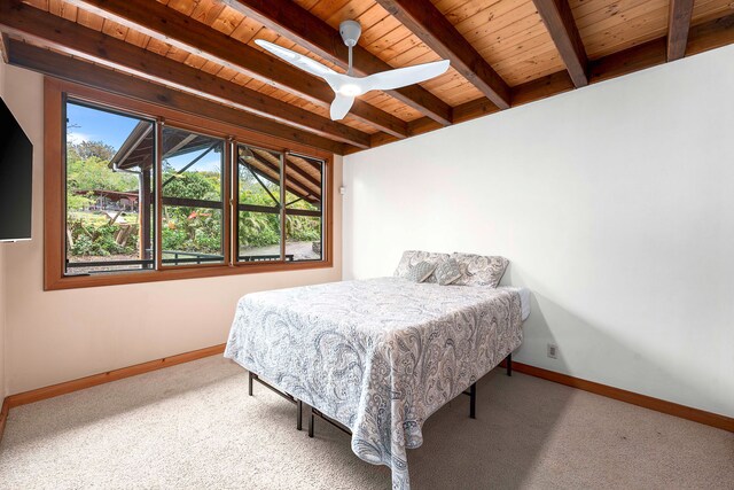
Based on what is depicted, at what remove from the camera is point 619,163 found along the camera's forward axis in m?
2.55

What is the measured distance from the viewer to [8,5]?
1.93m

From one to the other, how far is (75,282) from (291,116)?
247cm

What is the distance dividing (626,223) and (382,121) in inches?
98.0

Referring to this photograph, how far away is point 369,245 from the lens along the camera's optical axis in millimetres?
4492

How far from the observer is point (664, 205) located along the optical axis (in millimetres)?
2369

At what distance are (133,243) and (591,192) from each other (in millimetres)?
4142

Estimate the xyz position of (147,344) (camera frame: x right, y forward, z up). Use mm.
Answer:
(-2039, 2971, -926)

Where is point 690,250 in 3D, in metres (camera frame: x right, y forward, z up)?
(2.30, 2.27, -0.04)

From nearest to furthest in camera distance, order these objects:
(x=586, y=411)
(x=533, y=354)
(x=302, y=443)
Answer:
1. (x=302, y=443)
2. (x=586, y=411)
3. (x=533, y=354)

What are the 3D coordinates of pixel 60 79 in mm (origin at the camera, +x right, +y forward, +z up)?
(-2383, 2486, 1283)

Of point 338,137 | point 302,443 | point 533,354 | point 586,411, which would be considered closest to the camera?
point 302,443

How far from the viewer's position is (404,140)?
4.07 m

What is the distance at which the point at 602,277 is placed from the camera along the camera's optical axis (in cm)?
263

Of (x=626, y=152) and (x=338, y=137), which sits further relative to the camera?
(x=338, y=137)

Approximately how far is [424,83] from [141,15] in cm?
220

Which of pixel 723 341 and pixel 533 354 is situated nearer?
pixel 723 341

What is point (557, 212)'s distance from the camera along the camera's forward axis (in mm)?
2871

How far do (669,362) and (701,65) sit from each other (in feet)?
6.94

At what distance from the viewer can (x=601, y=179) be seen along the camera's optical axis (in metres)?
2.64

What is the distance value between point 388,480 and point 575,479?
99cm

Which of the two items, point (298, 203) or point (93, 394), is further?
point (298, 203)

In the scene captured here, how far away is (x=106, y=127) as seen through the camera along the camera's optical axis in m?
2.87
